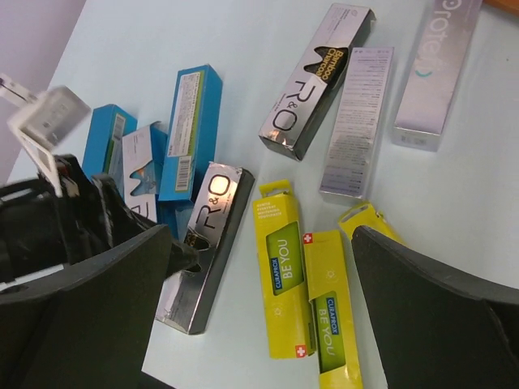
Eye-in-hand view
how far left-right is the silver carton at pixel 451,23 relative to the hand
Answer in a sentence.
That's 188mm right.

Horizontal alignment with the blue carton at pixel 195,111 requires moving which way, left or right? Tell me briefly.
From what I can see, left.

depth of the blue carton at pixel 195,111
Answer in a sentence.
The blue carton at pixel 195,111 sits about 398mm away.

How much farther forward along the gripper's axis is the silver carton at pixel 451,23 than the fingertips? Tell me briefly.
Approximately 247mm.

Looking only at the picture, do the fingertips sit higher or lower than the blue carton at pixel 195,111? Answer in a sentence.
The fingertips are lower in the picture.

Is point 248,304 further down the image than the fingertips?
Yes.

